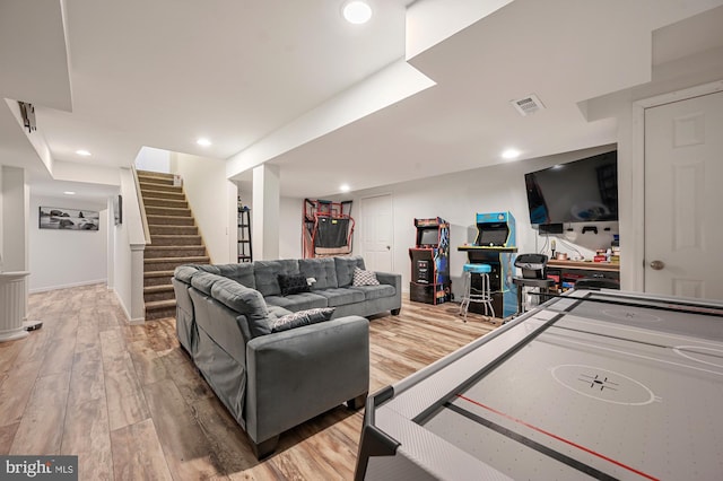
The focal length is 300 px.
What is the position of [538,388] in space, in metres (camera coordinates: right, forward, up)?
(0.45, 0.76, -0.38)

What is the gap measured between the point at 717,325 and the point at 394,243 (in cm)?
542

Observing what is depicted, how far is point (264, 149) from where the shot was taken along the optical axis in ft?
13.0

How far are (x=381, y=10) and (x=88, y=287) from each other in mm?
8545

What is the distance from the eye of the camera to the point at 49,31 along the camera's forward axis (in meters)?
1.63

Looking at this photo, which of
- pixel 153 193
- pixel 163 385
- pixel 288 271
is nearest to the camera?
pixel 163 385

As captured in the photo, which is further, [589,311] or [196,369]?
[196,369]

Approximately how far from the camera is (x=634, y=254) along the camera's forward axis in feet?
7.72

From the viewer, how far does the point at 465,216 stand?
5.40 m

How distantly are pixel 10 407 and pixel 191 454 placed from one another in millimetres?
1519

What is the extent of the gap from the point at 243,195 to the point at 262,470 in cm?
630

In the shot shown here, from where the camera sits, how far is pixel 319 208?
7.57 m

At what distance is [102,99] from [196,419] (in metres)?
2.96

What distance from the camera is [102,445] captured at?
5.49 ft

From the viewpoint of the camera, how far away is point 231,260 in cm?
492

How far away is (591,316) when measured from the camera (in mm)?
1431

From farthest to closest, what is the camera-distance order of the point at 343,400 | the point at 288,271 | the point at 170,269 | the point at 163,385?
the point at 170,269
the point at 288,271
the point at 163,385
the point at 343,400

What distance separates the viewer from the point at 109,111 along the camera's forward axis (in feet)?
9.97

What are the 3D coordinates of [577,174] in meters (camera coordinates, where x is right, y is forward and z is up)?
(2.53, 3.50, 0.77)

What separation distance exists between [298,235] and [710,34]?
700 centimetres

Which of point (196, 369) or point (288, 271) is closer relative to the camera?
point (196, 369)

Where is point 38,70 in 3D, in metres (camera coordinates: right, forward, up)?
(-2.13, 1.97, 1.12)

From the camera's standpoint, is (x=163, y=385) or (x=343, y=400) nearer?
(x=343, y=400)
